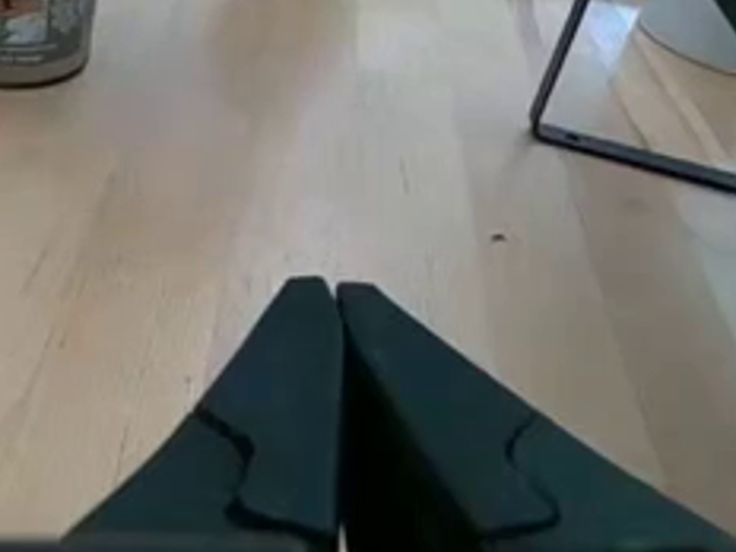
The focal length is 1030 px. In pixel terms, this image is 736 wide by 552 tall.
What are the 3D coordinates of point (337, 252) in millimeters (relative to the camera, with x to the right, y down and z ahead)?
(-12, -9, 367)

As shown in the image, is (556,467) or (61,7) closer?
(556,467)

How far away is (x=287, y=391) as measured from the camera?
0.08 m

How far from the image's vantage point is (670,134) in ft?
1.73

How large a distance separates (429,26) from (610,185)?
14.8 cm

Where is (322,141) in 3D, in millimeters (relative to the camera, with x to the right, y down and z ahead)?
(-20, -56, 424)

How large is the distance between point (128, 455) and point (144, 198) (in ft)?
0.38

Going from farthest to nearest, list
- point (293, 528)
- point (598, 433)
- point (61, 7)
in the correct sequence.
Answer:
point (61, 7)
point (598, 433)
point (293, 528)

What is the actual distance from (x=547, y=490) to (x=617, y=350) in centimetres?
31.2

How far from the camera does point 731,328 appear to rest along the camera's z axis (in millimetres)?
404

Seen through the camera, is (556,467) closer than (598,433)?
Yes

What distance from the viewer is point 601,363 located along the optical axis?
0.36 metres

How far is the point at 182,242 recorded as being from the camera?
1.136ft

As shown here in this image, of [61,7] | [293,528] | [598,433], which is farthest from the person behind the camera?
[61,7]

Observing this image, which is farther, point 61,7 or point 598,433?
point 61,7

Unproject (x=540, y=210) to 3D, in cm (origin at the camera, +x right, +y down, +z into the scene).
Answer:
(6.9, -2.8, 43.1)

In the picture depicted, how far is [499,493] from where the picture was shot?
0.07 m

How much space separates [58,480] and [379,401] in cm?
19.8

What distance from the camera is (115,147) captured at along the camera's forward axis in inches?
14.90

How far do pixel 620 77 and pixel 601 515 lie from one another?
53.2cm

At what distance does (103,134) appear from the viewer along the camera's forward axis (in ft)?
1.25

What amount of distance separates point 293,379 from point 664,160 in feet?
1.45

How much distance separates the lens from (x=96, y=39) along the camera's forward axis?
438 mm
